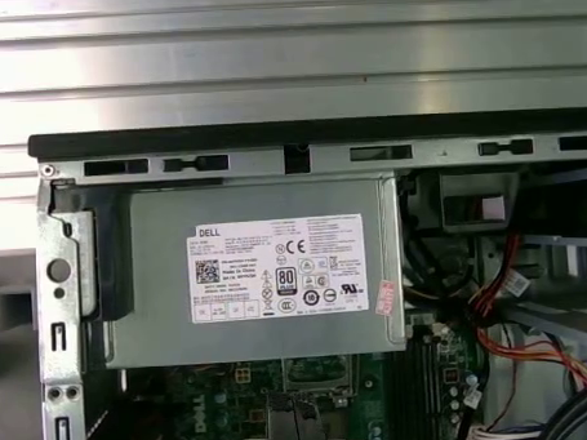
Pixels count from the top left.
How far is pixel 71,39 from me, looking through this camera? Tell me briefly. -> About 37.0 cm from the camera.
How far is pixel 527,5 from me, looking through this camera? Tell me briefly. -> About 40.2 cm from the camera.
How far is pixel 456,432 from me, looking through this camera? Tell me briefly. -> About 36.3 cm from the camera.
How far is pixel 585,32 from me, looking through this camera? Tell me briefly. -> About 40.6 cm from the camera.
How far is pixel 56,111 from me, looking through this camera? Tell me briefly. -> About 36.9 cm from the camera.
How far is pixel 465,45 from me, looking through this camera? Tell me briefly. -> About 39.7 cm from the camera.
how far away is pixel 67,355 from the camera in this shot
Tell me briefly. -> Roughly 20.1 cm.
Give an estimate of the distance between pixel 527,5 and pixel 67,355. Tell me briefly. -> Approximately 40.4 cm.
